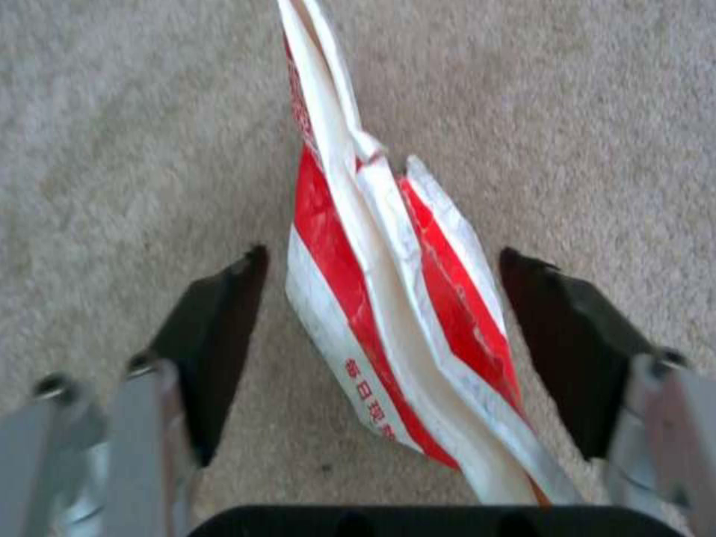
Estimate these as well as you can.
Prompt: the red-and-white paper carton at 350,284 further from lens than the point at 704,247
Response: No.

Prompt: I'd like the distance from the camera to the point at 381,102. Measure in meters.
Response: 0.186 meters.

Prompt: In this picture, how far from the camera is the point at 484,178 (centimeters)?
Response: 18.3 centimeters.

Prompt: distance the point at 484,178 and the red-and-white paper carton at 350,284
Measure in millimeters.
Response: 87 millimeters.

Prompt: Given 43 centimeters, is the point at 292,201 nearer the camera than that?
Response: Yes.

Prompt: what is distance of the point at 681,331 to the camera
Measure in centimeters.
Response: 17.7 centimeters.

